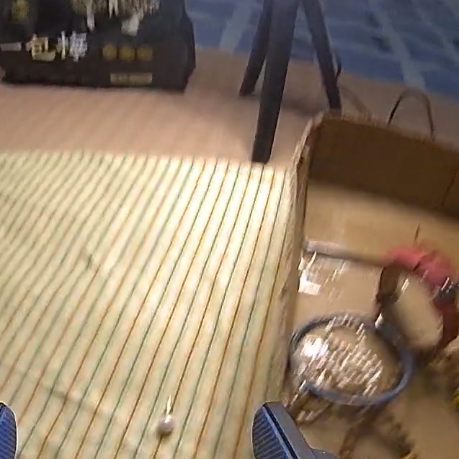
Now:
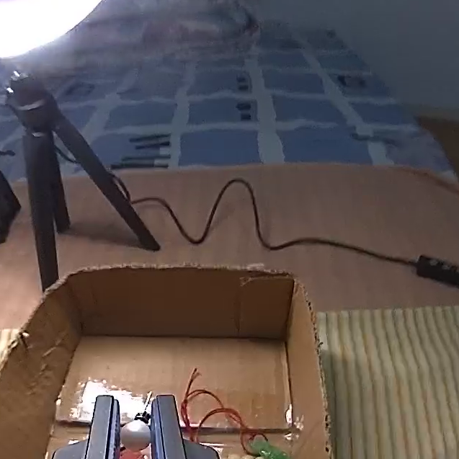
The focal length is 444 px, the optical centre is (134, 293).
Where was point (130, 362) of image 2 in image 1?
[357, 209]
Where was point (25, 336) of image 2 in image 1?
[302, 153]
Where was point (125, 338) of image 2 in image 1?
[348, 190]
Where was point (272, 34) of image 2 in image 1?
out of view
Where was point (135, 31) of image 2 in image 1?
out of view
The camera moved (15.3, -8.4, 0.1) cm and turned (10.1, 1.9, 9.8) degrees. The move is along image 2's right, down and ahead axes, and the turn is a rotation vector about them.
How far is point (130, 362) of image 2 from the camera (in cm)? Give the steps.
Match in image 1: (357, 209)
Lens distortion: too large to triangulate
Depth ≈ 31.2 cm
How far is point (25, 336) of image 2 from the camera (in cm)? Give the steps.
Match in image 1: (302, 153)
Lens distortion: too large to triangulate
Depth ≈ 27.1 cm
